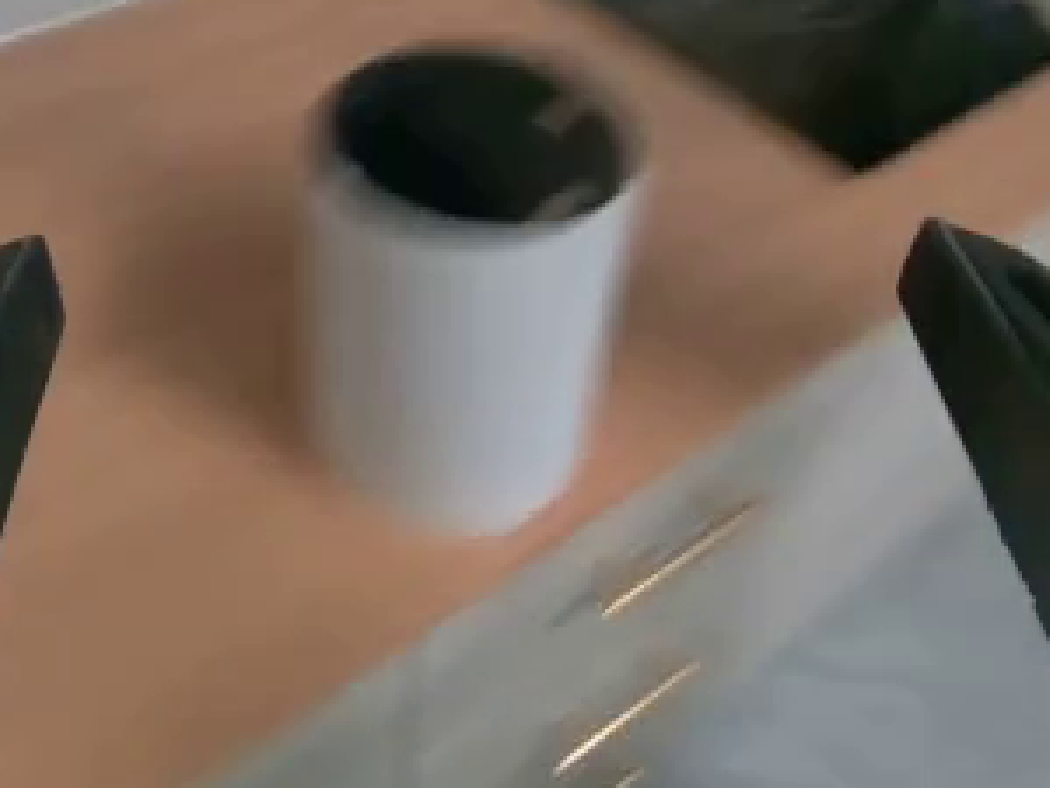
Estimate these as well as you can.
the holder near column 470, row 376_width: 13.2 cm.
sensor-to-holder near column 470, row 376 distance: 48.9 cm.
the holder near column 470, row 376 length estimate: 22.6 cm.
